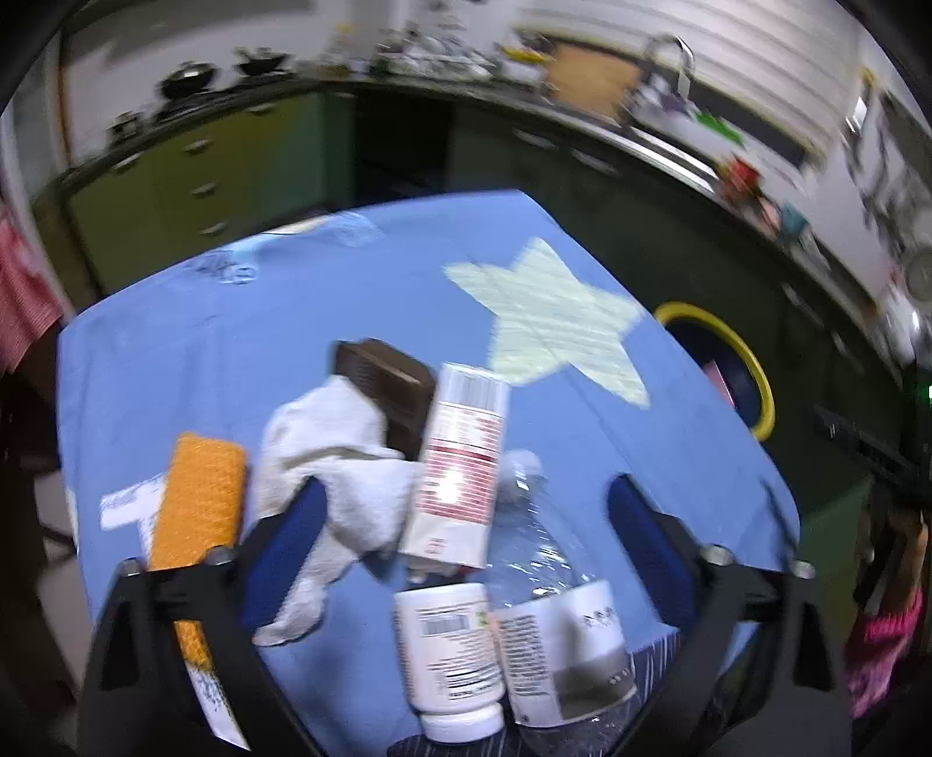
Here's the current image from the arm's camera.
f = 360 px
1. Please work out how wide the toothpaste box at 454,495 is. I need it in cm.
~4cm
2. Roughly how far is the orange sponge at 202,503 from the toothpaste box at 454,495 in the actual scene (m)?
~0.15m
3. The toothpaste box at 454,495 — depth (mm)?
~162mm
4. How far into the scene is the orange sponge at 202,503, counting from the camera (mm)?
~159mm
